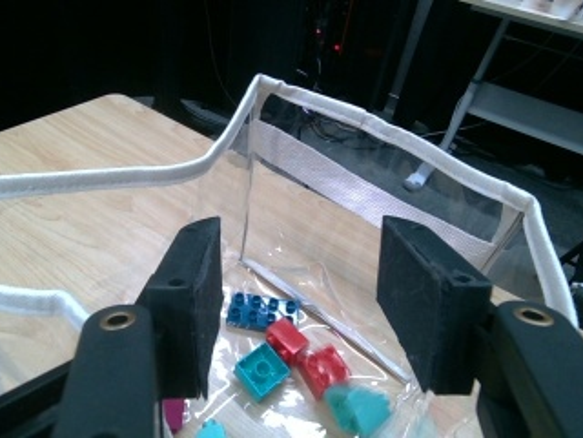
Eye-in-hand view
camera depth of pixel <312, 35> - 1.8 m.
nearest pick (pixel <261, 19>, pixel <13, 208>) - Pixel <13, 208>.
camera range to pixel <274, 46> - 1.5 m.
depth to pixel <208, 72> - 1.6 m.
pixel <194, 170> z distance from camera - 0.2 m.
